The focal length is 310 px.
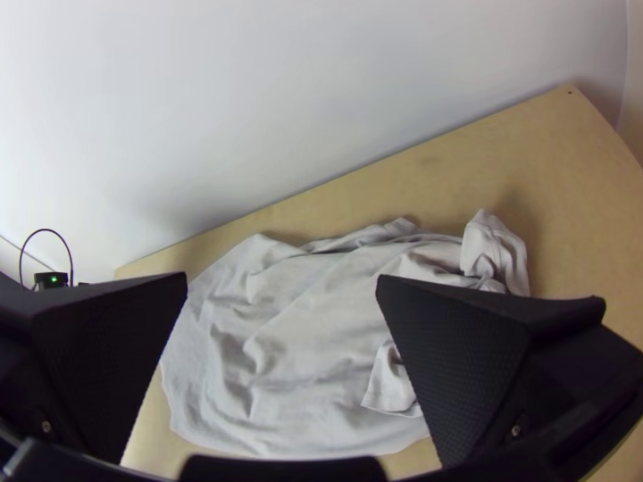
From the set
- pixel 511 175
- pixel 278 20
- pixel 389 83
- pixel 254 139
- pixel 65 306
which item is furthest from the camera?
pixel 254 139

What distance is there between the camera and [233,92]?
39.3 centimetres

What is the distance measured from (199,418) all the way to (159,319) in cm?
44.1

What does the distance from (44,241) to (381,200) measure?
3.309 feet

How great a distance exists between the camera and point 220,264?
554 mm

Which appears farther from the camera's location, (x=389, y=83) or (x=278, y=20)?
(x=389, y=83)

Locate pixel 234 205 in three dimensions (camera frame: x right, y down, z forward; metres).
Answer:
(-0.175, -0.070, 0.599)

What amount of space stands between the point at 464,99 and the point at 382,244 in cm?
28.4

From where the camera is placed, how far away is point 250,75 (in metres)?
0.37

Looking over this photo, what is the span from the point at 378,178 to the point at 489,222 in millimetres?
213

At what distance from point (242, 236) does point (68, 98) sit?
415mm

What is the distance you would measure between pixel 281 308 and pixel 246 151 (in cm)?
26.3

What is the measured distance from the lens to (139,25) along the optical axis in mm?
277

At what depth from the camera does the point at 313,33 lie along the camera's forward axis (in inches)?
13.03

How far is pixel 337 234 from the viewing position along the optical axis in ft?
1.50

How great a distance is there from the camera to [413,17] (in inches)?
12.34

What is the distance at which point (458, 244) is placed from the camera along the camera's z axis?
316 millimetres

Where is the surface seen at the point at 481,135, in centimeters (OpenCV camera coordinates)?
(24.8, -15.0, 40.0)

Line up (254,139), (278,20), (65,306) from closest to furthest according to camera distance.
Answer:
(65,306), (278,20), (254,139)

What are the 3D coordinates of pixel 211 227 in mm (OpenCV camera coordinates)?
(-245, -28, 654)

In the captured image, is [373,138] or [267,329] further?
[373,138]

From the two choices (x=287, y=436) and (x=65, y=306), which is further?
(x=287, y=436)

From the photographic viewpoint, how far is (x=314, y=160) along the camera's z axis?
51.7 cm
